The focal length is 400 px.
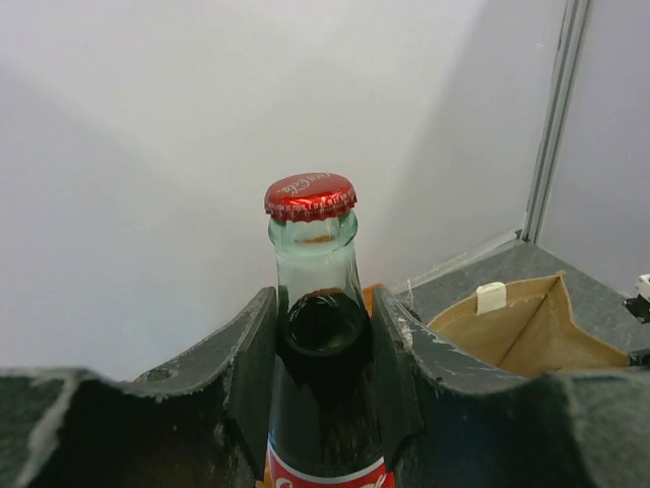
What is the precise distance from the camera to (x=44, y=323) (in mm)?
591

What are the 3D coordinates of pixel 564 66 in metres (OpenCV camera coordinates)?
(0.462, -0.350, 0.777)

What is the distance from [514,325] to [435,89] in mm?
425

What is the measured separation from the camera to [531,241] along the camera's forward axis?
1.00m

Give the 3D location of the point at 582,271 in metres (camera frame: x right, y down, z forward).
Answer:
(0.580, 0.066, 0.906)

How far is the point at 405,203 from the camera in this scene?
0.78 metres

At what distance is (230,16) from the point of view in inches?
19.56

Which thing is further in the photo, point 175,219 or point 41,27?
point 175,219

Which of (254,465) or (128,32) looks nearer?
(254,465)

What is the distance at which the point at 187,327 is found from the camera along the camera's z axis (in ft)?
2.27

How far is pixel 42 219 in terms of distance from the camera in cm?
52.0

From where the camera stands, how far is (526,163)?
89.1 cm

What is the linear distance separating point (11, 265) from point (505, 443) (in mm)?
669

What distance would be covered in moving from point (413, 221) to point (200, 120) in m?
0.45

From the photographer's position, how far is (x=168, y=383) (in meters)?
0.07

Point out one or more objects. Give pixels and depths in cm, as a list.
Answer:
- red cap [310,195]: 11.0 cm

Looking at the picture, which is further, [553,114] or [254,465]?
[553,114]

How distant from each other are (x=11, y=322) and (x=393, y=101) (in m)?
0.68
